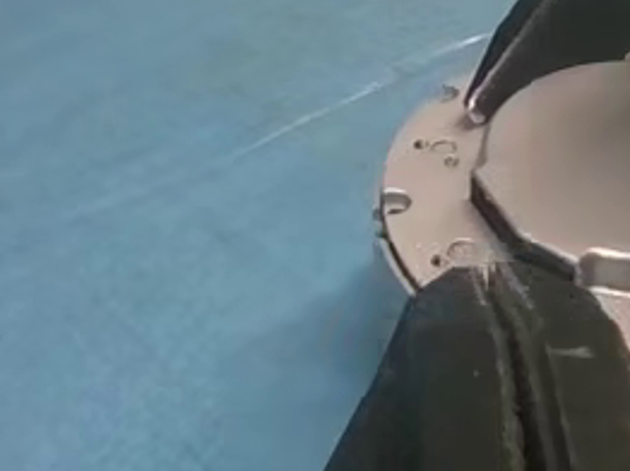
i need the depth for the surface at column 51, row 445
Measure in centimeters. 19.6
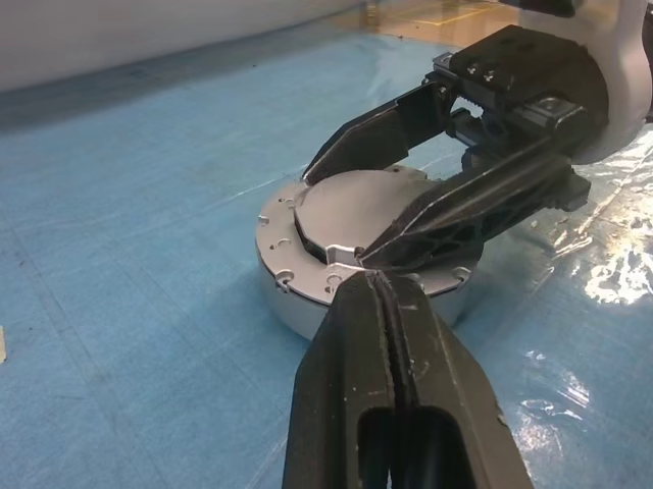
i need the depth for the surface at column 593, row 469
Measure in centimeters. 12.2
